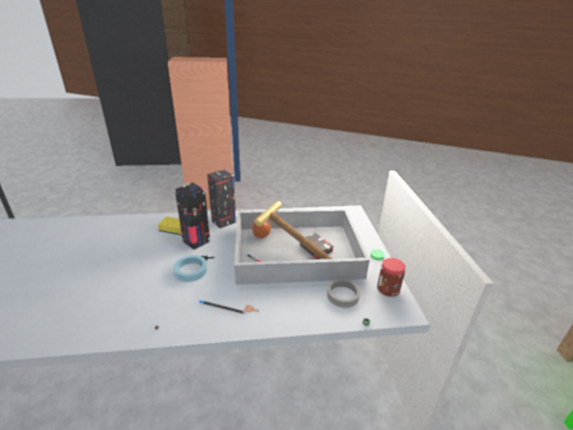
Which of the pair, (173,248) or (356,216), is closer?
(173,248)

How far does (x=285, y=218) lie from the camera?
1304 millimetres

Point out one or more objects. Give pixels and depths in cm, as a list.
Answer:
- jar (390, 276): 99.5 cm
- box (192, 215): 114.0 cm
- hammer (289, 229): 115.3 cm

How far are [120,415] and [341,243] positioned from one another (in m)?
1.034

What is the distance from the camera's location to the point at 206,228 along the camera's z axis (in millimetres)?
1206

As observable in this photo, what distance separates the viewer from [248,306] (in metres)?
0.989

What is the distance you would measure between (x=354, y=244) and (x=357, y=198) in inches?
65.44

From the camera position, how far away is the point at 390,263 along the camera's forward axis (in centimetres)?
101.4

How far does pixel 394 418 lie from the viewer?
134.4 centimetres

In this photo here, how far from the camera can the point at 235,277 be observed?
3.451 feet

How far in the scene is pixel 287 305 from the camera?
999mm

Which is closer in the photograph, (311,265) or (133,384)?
(311,265)

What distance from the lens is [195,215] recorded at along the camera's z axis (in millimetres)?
1149

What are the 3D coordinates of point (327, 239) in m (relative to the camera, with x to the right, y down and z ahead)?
(0.145, 0.087, 1.272)

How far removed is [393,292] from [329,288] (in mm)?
185

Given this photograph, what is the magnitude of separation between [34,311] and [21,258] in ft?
0.907

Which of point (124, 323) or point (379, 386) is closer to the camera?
point (124, 323)

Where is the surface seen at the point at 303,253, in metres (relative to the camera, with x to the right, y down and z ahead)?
(0.058, 0.130, 1.198)
